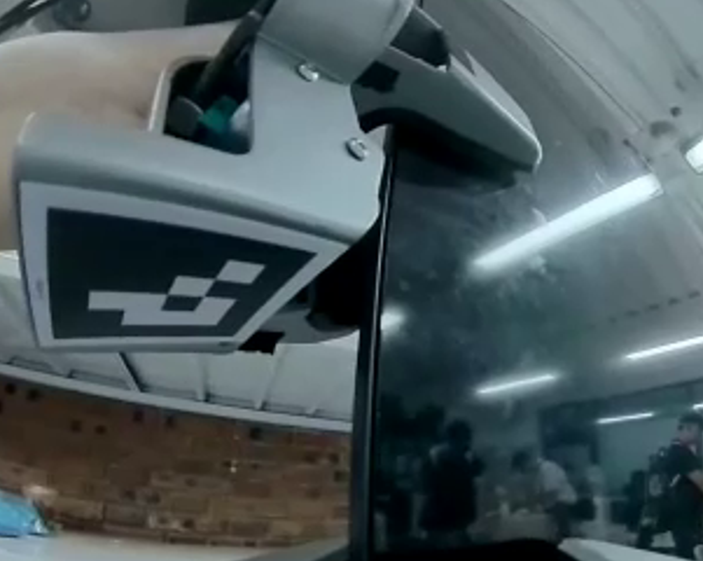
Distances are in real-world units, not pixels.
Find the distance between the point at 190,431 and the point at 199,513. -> Roughly 24 cm in a straight line.
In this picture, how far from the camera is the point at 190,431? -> It's roughly 99 cm from the lens.
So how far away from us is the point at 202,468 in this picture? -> 94 cm from the camera.
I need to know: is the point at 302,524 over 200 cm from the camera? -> no
